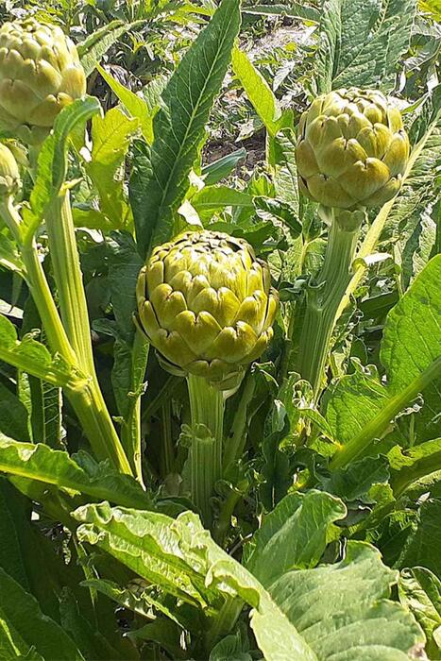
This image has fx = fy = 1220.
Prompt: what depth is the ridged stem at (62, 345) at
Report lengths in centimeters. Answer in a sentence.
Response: The ridged stem at (62, 345) is at a depth of 93.5 cm.

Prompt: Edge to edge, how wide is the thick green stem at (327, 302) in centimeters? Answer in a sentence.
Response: To grasp the thick green stem at (327, 302), the gripper must open about 2.5 cm.

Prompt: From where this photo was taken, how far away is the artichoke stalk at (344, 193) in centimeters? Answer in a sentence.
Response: The artichoke stalk at (344, 193) sits 89.9 cm from the camera.

